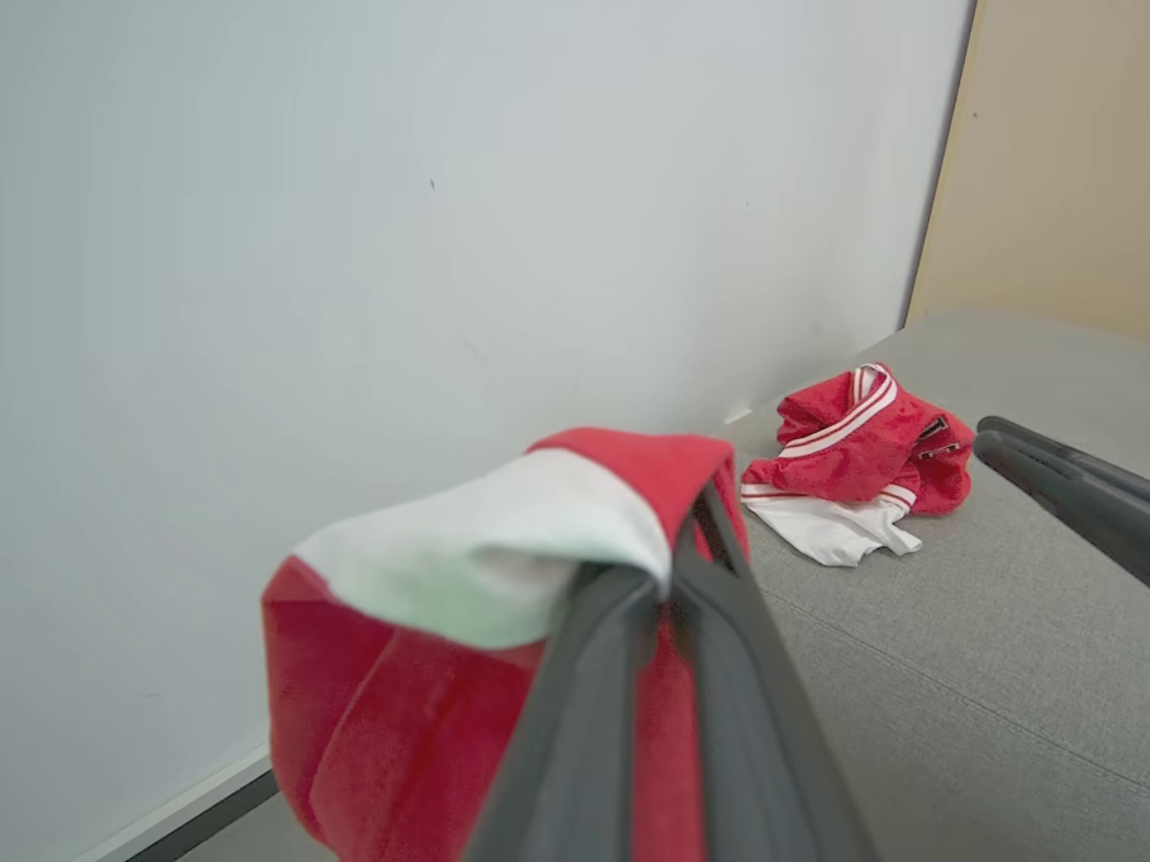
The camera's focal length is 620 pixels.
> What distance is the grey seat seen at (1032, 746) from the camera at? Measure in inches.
15.7 inches
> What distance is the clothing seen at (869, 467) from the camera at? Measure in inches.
20.5 inches
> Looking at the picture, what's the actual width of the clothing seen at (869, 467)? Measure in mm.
164 millimetres
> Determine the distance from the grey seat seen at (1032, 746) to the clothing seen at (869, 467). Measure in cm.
22.6 centimetres
